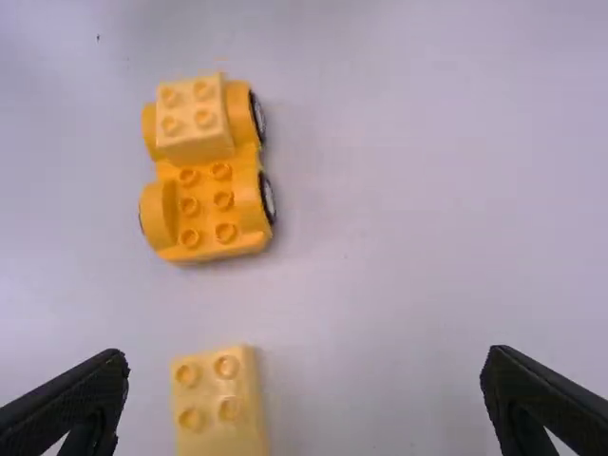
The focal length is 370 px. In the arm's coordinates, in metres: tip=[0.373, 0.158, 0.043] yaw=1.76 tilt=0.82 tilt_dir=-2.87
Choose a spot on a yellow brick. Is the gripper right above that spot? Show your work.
Yellow brick: pixel (218, 411)
Where the gripper would land: (324, 371)
Error right in the picture ≈ -0.042 m
Error up in the picture ≈ -0.015 m
Picture right, in the arm's axes = (cos(yaw), sin(yaw)) = (cos(1.76), sin(1.76)) = (-0.188, 0.982)
Picture up, in the arm's axes = (-sin(yaw), cos(yaw)) = (-0.982, -0.188)
Move = error right · picture right + error up · picture up = -0.042 · (-0.188, 0.982) + (-0.015) · (-0.982, -0.188) = (0.023, -0.038) m
Goal = tip + move = (0.373, 0.158) + (0.023, -0.038) = (0.396, 0.120) m
Length of the move = √(0.023² + (-0.038)²) = 0.044 m
Lined up (within 0.02 m)? 0.044 ≥ 0.02, so no
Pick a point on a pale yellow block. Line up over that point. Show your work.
Pale yellow block: pixel (193, 127)
Where the gripper would land: (324, 371)
Error right in the picture ≈ -0.056 m
Error up in the picture ≈ 0.105 m
Picture right, in the arm's axes = (cos(yaw), sin(yaw)) = (cos(1.76), sin(1.76)) = (-0.188, 0.982)
Picture up, in the arm's axes = (-sin(yaw), cos(yaw)) = (-0.982, -0.188)
Move = error right · picture right + error up · picture up = -0.056 · (-0.188, 0.982) + 0.105 · (-0.982, -0.188) = (-0.093, -0.075) m
Goal = tip + move = (0.373, 0.158) + (-0.093, -0.075) = (0.280, 0.083) m
Length of the move = √((-0.093)² + (-0.075)²) = 0.119 m
Lined up before the move (within 0.02 m)? 0.119 ≥ 0.02, so no
